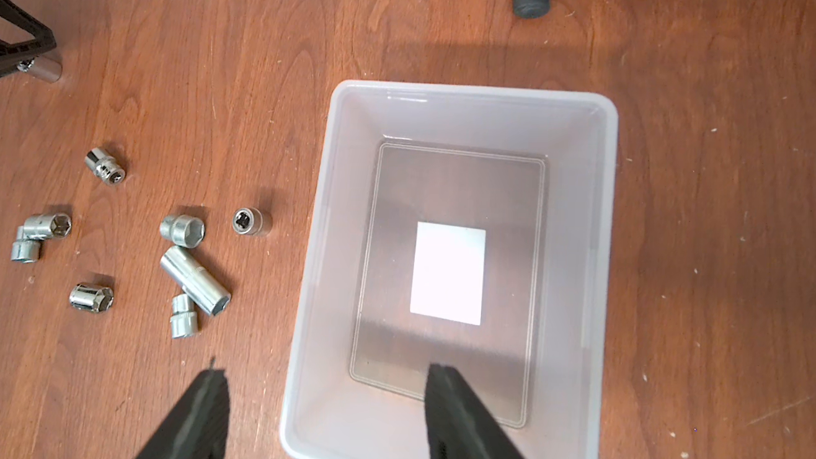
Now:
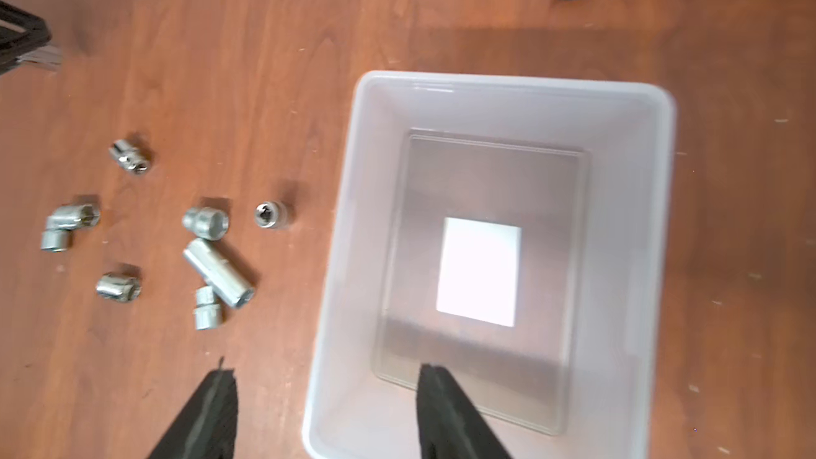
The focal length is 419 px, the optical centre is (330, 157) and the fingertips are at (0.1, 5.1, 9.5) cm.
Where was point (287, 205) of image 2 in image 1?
[264, 212]
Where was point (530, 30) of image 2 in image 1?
[493, 46]
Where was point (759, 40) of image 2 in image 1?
[693, 57]
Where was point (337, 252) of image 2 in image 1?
[312, 258]
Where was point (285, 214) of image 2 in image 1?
[262, 221]
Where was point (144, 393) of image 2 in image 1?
[117, 406]
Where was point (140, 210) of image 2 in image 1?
[115, 219]
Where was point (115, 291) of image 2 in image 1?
[88, 301]
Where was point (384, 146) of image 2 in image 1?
[359, 153]
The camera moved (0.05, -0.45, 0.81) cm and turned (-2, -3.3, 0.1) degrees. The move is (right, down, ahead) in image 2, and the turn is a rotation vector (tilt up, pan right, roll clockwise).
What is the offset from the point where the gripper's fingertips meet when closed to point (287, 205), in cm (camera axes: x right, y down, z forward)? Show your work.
Match in image 1: (264, 212)
Lens distortion: small
With the camera's turn undone = (264, 212) rotated by (2, 3.3, -0.1) degrees = (289, 197)
Shift in y = 197 - 205 = -8 px, too small to triangulate
Estimated depth ≈ 26.1 cm
Right of the camera ≈ -2.7 cm
Down from the camera ≈ 2.8 cm
From the fingertips = (right, down, depth) - fingertips = (-2.7, 2.8, 26.1) - (0.1, 5.1, 9.5) = (-2.8, -2.3, 16.6) cm
Is that point where the fingertips would close? no
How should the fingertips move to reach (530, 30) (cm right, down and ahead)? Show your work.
Match in image 1: (493, 46)
Lens distortion: small
With the camera's turn undone = (493, 46) rotated by (2, 3.3, -0.1) degrees = (523, 27)
Shift in x = 523 - 530 = -7 px, too small to triangulate
Estimated depth ≈ 22.6 cm
Right of the camera ≈ 10.8 cm
Down from the camera ≈ -6.4 cm
From the fingertips = (right, down, depth) - fingertips = (10.8, -6.4, 22.6) - (0.1, 5.1, 9.5) = (10.7, -11.5, 13.1) cm
Is that point where the fingertips would close? no
